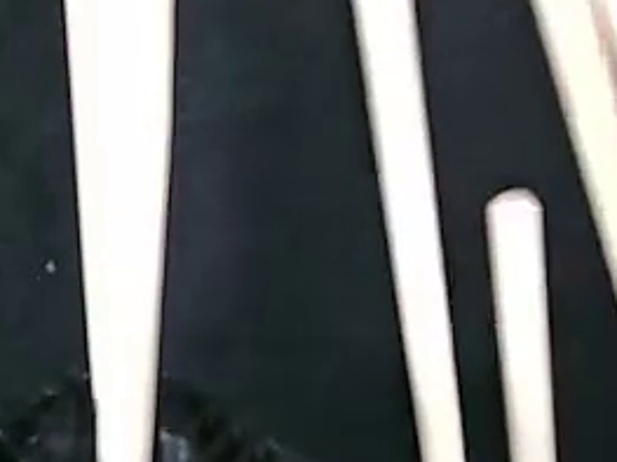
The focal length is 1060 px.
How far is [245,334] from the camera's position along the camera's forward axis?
14.5cm

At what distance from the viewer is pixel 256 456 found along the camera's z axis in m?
0.12

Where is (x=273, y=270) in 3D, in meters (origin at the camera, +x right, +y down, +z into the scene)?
(-0.005, 0.005, 0.142)

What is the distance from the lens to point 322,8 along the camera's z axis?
128 mm

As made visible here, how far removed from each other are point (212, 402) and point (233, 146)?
32 millimetres

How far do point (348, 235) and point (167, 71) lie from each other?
3.2 centimetres

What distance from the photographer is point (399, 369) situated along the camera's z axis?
0.15m

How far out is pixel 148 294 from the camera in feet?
0.43

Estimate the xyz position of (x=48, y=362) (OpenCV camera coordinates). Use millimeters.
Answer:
(-36, 18, 145)

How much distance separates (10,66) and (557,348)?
8.2 centimetres

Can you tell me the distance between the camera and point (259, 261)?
141mm

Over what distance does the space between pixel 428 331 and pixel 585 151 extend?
31 mm

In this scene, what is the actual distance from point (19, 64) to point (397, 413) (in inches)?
2.80

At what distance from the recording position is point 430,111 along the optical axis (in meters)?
0.14

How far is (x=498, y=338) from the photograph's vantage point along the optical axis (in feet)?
0.49

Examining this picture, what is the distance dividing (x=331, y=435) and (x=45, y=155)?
57 mm

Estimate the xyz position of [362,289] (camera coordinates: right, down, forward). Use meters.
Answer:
(0.007, 0.008, 0.144)

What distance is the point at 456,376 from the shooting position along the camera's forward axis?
151 millimetres
